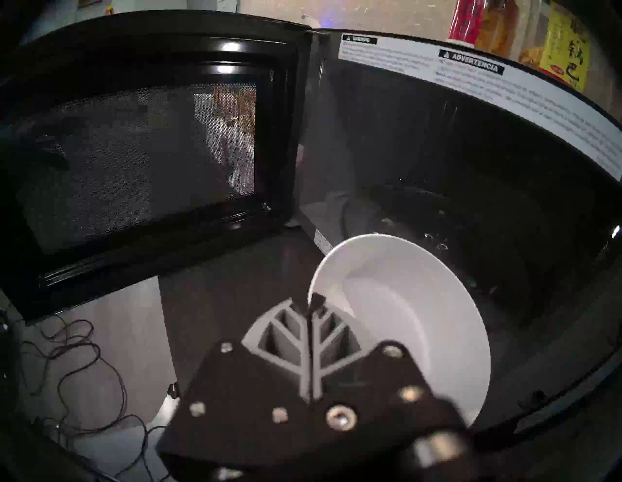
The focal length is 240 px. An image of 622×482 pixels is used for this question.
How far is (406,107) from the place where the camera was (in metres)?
0.40

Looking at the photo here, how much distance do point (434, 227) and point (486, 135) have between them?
21.7 centimetres

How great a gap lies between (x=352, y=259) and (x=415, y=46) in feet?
0.59

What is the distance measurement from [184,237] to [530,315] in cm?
49.1

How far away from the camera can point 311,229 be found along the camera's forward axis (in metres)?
0.39

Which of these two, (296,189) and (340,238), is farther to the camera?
(296,189)

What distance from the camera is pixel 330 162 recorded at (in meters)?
0.39

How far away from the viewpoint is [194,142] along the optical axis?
0.26 meters

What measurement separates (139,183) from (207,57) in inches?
5.95

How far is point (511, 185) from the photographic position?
39.4cm

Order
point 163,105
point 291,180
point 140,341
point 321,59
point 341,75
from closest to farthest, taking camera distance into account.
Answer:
1. point 163,105
2. point 321,59
3. point 341,75
4. point 291,180
5. point 140,341

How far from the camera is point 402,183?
1.760 ft

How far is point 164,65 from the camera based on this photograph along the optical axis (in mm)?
187

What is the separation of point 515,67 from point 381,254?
0.510ft

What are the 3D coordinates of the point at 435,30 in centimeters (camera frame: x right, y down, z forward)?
(28.6, -46.2, 43.4)

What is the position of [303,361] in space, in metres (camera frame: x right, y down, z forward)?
(-0.001, 0.041, 0.075)

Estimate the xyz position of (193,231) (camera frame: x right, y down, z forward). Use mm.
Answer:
(-154, -6, 311)

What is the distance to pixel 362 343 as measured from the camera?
8.1 centimetres

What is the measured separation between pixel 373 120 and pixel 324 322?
1.232 ft

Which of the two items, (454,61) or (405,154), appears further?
(405,154)

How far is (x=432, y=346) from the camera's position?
0.16m

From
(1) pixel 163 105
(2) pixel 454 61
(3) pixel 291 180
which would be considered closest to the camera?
(2) pixel 454 61

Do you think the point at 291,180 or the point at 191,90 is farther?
the point at 291,180
